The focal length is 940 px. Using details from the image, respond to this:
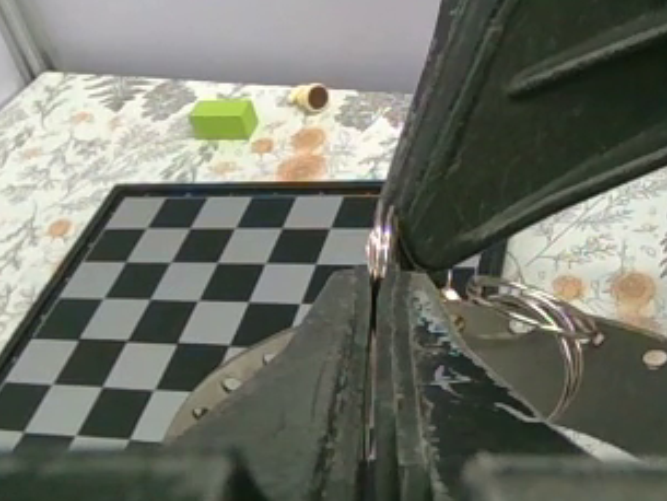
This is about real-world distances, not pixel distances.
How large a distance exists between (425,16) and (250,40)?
0.178 metres

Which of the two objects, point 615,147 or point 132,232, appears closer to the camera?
point 615,147

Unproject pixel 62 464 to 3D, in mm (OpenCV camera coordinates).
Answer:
(-10, 8, 35)

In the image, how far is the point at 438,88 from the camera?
16.7cm

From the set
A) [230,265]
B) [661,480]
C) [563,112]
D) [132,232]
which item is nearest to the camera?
[661,480]

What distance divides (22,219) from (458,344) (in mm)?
721

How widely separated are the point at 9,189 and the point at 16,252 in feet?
0.312

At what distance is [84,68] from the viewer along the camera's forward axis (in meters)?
0.966

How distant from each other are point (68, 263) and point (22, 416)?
13.7 centimetres

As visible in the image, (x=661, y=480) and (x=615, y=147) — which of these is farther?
(x=615, y=147)

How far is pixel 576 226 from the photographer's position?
24.47 inches

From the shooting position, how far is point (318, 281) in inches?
24.05

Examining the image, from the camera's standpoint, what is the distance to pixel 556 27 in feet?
0.549

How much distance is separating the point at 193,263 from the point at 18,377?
0.131 meters

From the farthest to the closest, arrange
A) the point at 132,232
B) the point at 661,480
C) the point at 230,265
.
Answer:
1. the point at 132,232
2. the point at 230,265
3. the point at 661,480

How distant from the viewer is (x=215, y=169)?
768 mm

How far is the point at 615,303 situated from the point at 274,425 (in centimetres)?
51.1

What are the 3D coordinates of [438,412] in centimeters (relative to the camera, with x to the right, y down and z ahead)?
(1.0, 1.5, 8.8)

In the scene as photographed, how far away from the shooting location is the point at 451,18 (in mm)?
172

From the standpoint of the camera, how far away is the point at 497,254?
0.599 meters

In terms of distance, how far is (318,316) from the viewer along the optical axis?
0.119m

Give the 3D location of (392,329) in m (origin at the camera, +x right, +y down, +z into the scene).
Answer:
(0.007, 0.009, 0.113)
